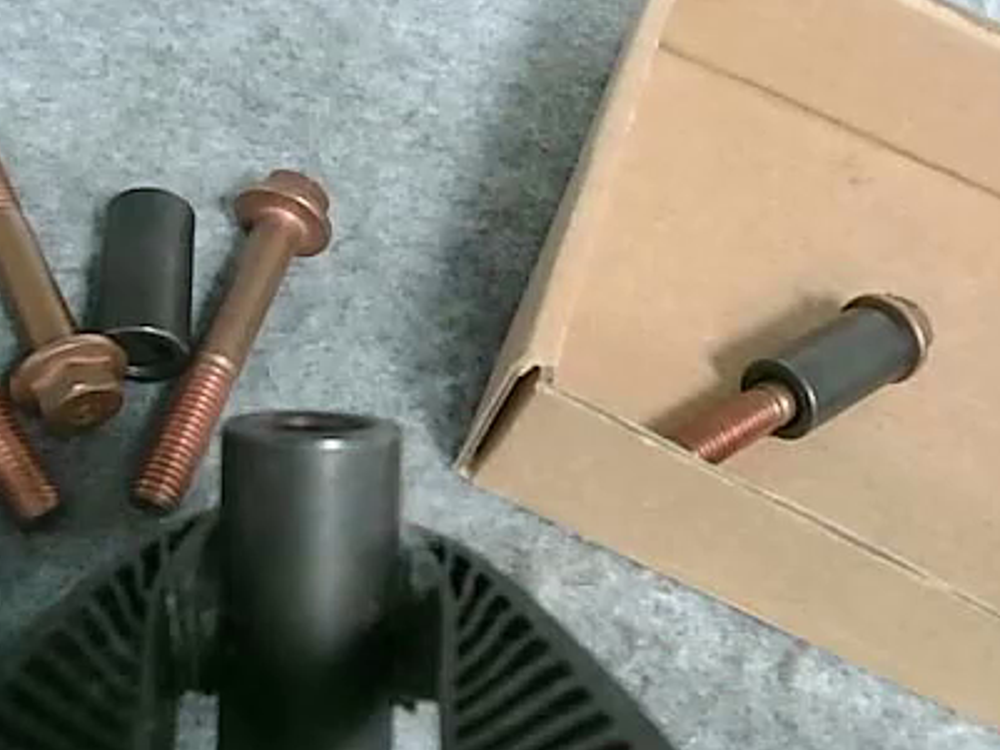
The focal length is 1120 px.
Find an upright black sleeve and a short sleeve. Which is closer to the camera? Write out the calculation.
Upright black sleeve: pixel (310, 462), depth: about 11.3 cm
Short sleeve: pixel (140, 275), depth: about 20.1 cm
Depths: 11.3 < 20.1
Closer: upright black sleeve
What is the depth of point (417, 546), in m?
0.126
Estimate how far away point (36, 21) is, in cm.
24.7
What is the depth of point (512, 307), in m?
0.235
